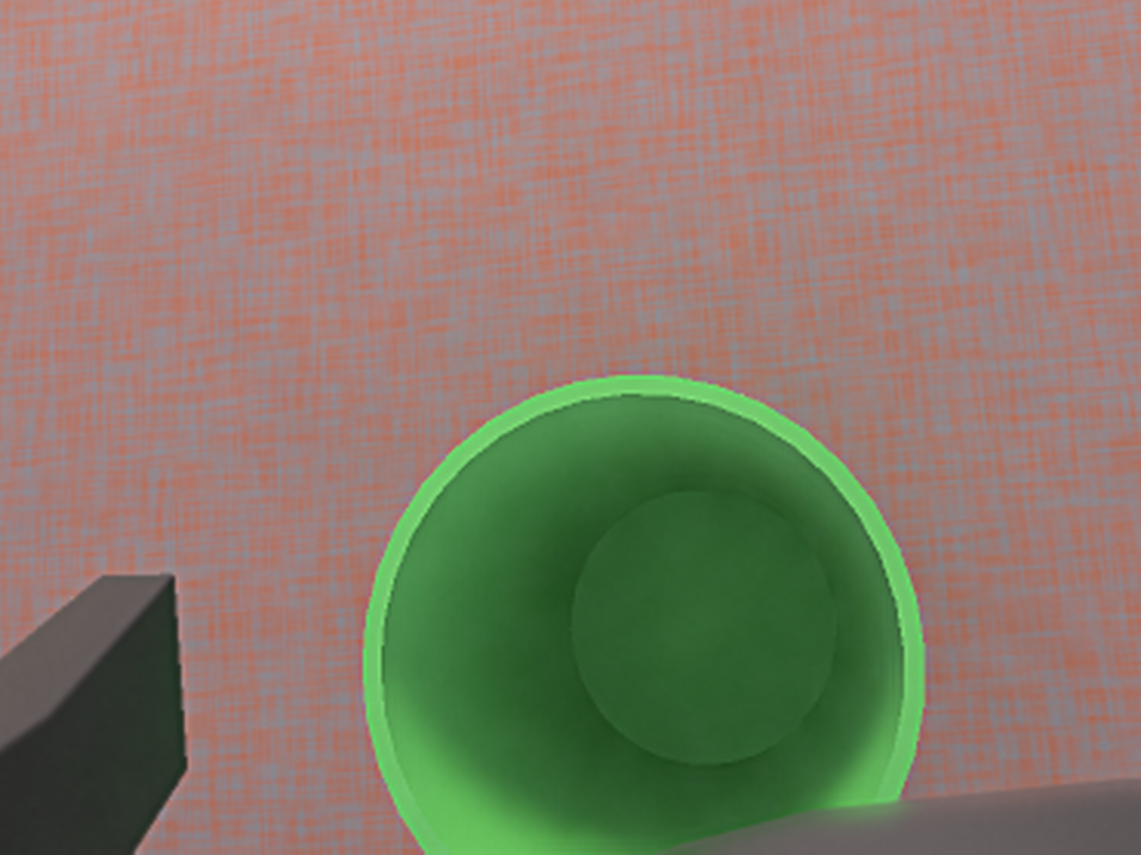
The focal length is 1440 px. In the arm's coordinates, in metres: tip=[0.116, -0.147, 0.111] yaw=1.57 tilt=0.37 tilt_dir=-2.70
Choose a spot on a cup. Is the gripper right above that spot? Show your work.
Cup: at (638, 628)
Where the gripper would land: (835, 588)
Gap right in the picture ≈ -0.041 m
Gap up in the picture ≈ -0.008 m
Picture right, in the arm's axes = (cos(yaw), sin(yaw)) = (cos(1.57), sin(1.57)) = (0.001, 1.000)
Picture up, in the arm's axes = (-sin(yaw), cos(yaw)) = (-1.000, 0.001)
Move = gap right * picture right + gap up * picture up = -0.041 * (0.001, 1.000) + (-0.008) * (-1.000, 0.001) = (0.008, -0.041) m
New position = tip + move = (0.116, -0.147) + (0.008, -0.041) = (0.124, -0.188) m
Distance to move = sqrt(0.008^2 + (-0.041)^2) = 0.042 m
Lined up (within 0.02 m)? 0.042 >= 0.02, so no
